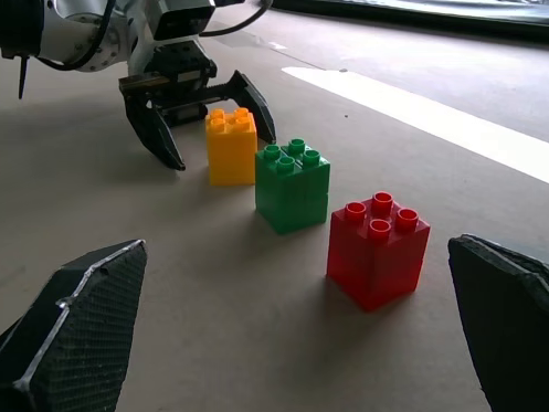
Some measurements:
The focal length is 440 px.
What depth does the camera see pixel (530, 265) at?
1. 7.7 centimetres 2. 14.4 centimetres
1. 7.7 centimetres
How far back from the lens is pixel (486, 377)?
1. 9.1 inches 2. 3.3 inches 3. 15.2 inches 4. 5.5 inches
2. 3.3 inches
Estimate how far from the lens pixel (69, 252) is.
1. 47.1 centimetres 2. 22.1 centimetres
2. 22.1 centimetres
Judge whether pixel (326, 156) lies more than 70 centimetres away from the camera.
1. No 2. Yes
1. No
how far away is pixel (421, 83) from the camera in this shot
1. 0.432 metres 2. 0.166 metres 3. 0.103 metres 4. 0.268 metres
1. 0.432 metres
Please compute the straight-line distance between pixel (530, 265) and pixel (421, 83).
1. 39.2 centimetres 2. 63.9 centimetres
1. 39.2 centimetres
